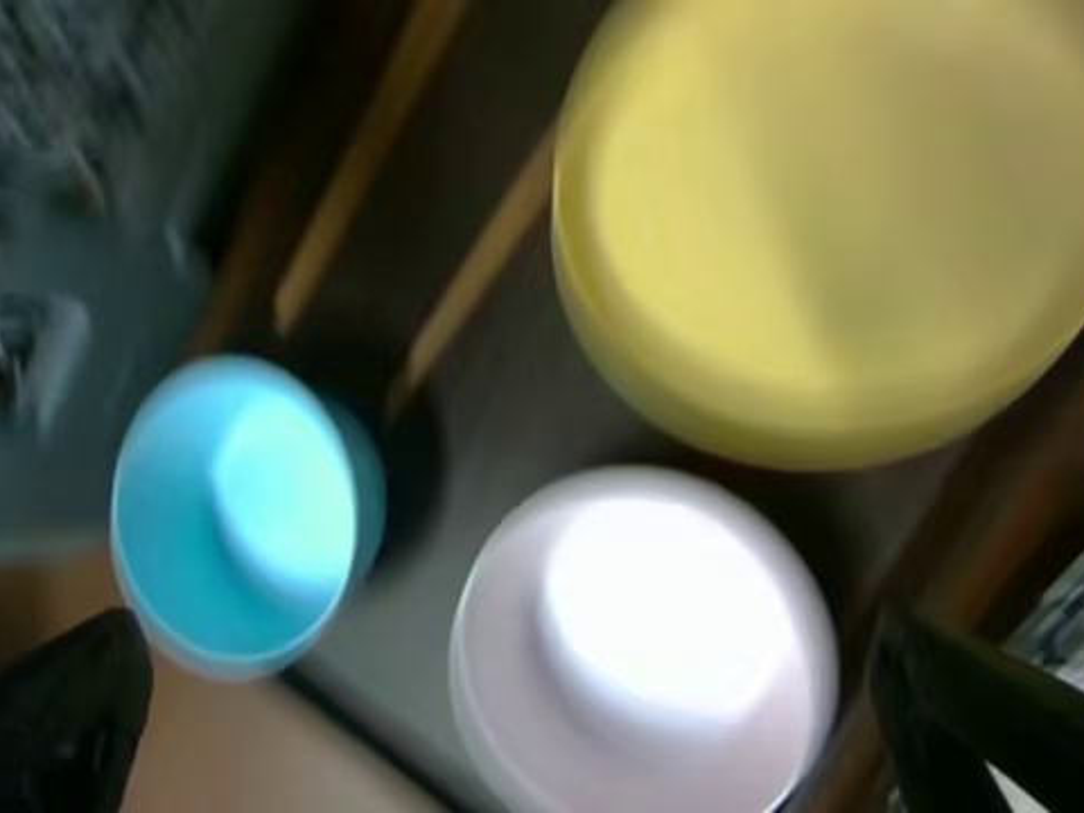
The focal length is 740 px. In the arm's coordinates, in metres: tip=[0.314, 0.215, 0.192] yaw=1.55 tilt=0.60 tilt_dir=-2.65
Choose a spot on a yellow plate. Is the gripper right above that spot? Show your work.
Yellow plate: at (859, 170)
Spot straight below the gripper: (660, 540)
Error right in the picture ≈ 0.072 m
Error up in the picture ≈ 0.133 m
Picture right, in the arm's axes = (cos(yaw), sin(yaw)) = (cos(1.55), sin(1.55)) = (0.021, 1.000)
Picture up, in the arm's axes = (-sin(yaw), cos(yaw)) = (-1.000, 0.021)
Move = error right × picture right + error up × picture up = 0.072 × (0.021, 1.000) + 0.133 × (-1.000, 0.021) = (-0.131, 0.075) m
New position = tip + move = (0.314, 0.215) + (-0.131, 0.075) = (0.183, 0.290) m
Length of the move = √((-0.131)² + 0.075²) = 0.151 m
Lined up (within 0.02 m)? 0.151 ≥ 0.02, so no
